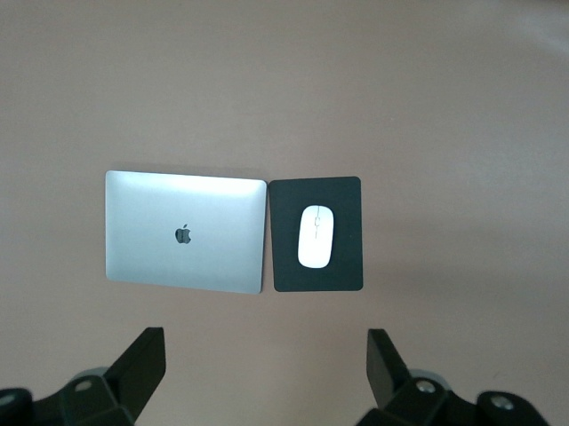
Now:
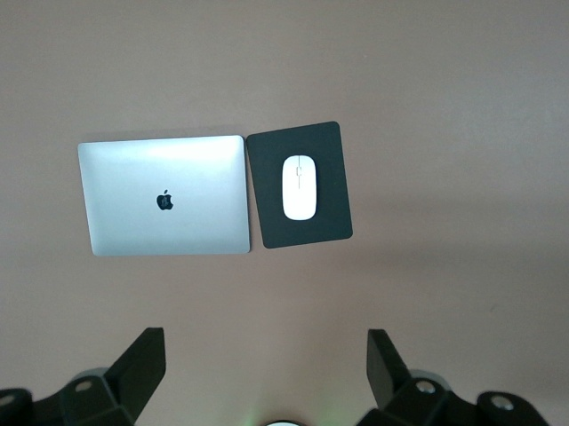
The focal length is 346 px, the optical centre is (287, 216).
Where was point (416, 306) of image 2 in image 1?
[419, 365]
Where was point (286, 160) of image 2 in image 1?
[306, 209]
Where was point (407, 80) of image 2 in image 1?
[430, 145]
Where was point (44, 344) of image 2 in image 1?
[45, 361]
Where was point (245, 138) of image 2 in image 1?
[268, 183]
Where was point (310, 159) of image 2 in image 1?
[329, 210]
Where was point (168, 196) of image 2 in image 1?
[187, 231]
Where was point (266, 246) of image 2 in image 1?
[276, 289]
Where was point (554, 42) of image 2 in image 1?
out of view
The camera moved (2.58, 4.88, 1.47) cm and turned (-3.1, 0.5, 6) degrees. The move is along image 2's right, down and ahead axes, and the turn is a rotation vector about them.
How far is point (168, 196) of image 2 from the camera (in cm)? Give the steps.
Match in image 1: (187, 231)
Lens distortion: small
With the camera's turn undone = (187, 231) rotated by (3.1, -0.5, -6) degrees = (185, 223)
Parallax in y = 223 - 196 = 27 px
Pixels from centre = 223 - 216 = 7 px
Depth = (focal length · move down - pixels from centre · move ahead) / parallax = (346 · 4.88 - 7 · 1.47) / 27 = (1688.48 - 10.29) / 27 = 1678.19 / 27 = 62.2 cm
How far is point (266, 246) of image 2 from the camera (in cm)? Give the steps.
Match in image 1: (276, 289)
Lens distortion: small
With the camera's turn undone = (276, 289) rotated by (3.1, -0.5, -6) degrees = (280, 271)
Parallax in y = 271 - 246 = 25 px
Pixels from centre = 271 - 216 = 55 px
Depth = (focal length · move down - pixels from centre · move ahead) / parallax = (346 · 4.88 - 55 · 1.47) / 25 = (1688.48 - 80.85) / 25 = 1607.63 / 25 = 64.3 cm
